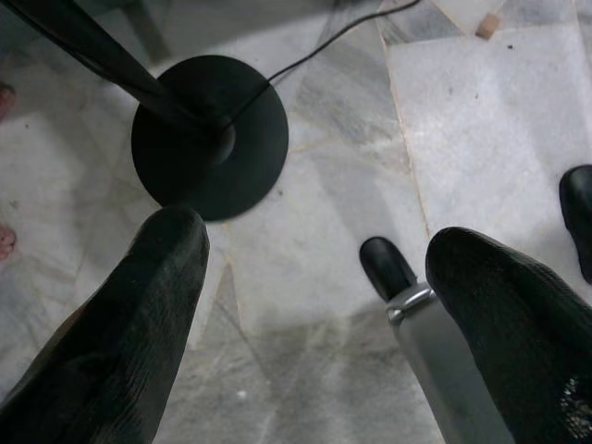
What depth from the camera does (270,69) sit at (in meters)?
0.65

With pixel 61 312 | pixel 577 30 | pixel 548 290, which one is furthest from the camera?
pixel 61 312

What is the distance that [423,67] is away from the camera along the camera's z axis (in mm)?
616

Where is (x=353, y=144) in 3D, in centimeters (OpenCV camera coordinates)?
(9.2, -13.4, 63.6)

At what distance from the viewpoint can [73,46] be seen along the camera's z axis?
34.2 cm

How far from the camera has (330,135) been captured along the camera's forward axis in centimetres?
64.1

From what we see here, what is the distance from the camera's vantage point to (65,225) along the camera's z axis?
72.7 centimetres

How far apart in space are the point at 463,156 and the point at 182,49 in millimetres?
526

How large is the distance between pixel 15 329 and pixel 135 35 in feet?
2.09

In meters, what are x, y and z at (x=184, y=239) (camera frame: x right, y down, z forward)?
(-0.026, 0.003, 0.084)

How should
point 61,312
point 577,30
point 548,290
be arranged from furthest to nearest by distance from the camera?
1. point 61,312
2. point 577,30
3. point 548,290

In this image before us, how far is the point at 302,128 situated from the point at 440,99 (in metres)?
0.23

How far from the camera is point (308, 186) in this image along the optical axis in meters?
0.65

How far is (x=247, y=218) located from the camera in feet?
2.19

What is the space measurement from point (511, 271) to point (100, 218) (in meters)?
0.77

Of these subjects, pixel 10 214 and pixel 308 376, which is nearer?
pixel 308 376

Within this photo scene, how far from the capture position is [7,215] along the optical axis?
29.68 inches

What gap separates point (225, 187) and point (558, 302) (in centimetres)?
61.4

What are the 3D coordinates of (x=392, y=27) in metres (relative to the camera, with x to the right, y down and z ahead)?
(0.156, -0.329, 0.620)

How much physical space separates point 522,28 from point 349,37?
27.4 centimetres

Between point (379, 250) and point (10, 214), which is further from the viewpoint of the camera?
point (10, 214)

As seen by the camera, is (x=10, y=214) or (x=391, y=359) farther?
(x=10, y=214)

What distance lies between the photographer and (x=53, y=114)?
0.73m
